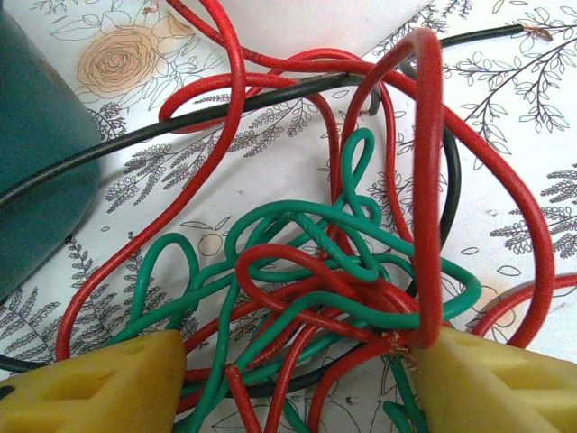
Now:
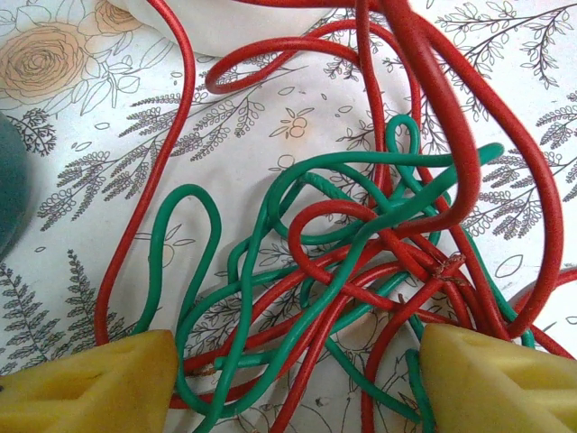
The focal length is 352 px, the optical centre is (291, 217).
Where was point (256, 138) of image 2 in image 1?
[306, 139]
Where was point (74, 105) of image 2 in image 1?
[143, 100]
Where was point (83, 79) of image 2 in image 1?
[153, 77]
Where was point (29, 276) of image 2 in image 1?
[94, 252]
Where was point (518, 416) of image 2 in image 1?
on the gripper
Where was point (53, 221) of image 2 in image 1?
[118, 204]
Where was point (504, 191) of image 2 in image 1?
[564, 207]
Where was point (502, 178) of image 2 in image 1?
[563, 193]
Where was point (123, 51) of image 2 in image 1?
[190, 52]
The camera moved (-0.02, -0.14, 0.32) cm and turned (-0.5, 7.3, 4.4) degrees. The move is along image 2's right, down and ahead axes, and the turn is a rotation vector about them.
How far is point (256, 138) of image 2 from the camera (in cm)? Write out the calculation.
Same point in image 1: (306, 139)
Lens distortion: small
Corrected for the turn = (306, 139) rotated by (0.5, -7.3, -4.4) degrees = (255, 136)
Disparity in y = 136 - 138 = -2 px, too small to triangulate
Depth by eye ~ 12.6 cm
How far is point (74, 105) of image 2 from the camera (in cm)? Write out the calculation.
Same point in image 1: (143, 100)
Lens distortion: small
Corrected for the turn = (143, 100) rotated by (0.5, -7.3, -4.4) degrees = (77, 103)
Disparity in x = 77 - 74 = 3 px, too small to triangulate
Depth by eye ~ 13.4 cm
